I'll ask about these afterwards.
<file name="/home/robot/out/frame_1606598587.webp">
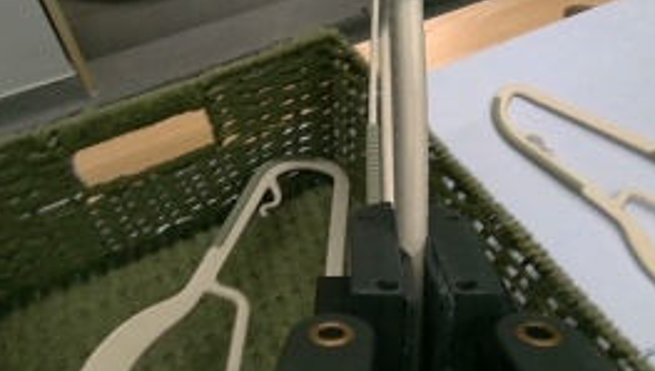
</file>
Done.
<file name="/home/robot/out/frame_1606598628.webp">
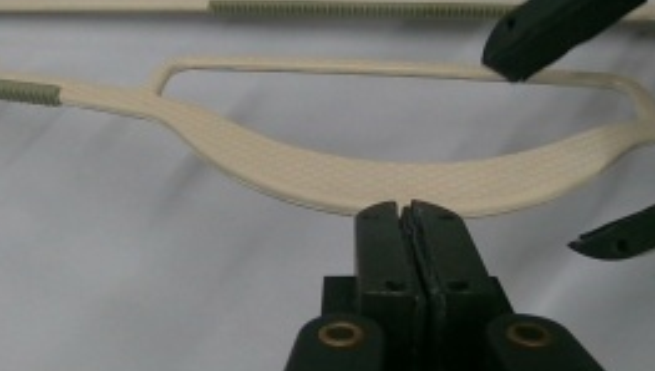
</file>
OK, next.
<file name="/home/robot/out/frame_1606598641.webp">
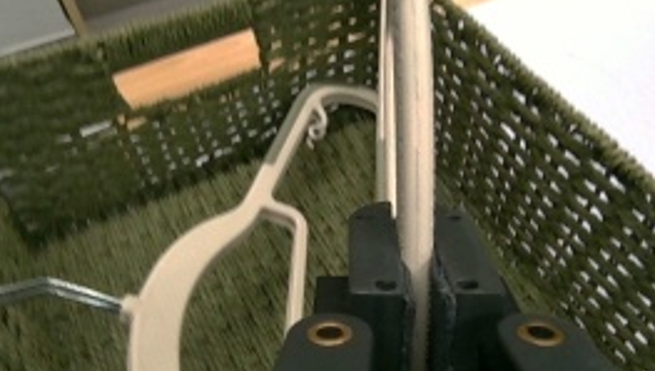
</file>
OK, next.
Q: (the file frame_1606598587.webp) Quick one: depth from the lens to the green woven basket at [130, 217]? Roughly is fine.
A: That's 34 cm.
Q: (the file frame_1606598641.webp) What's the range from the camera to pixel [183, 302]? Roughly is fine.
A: Somewhere near 21 cm.
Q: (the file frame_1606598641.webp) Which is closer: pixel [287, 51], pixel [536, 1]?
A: Pixel [287, 51] is nearer the lens.
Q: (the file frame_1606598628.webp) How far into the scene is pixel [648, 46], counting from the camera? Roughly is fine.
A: The depth is 21 cm.
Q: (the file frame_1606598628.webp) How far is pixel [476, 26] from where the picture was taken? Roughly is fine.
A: The depth is 22 cm.
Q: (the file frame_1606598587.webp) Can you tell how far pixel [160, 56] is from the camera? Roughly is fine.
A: I'd estimate 154 cm.
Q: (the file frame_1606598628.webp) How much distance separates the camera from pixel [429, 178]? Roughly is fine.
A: About 10 cm.
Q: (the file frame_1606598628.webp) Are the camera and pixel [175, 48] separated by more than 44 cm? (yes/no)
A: no
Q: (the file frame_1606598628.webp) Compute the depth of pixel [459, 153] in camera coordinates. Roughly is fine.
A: 20 cm, roughly.
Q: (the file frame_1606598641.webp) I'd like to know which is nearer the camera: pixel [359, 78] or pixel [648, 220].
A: It looks like pixel [648, 220] is nearer.
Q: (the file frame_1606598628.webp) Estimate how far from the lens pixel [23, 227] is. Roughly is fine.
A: Approximately 20 cm.
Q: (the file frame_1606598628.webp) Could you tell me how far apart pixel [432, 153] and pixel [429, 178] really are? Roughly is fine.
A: 10 cm
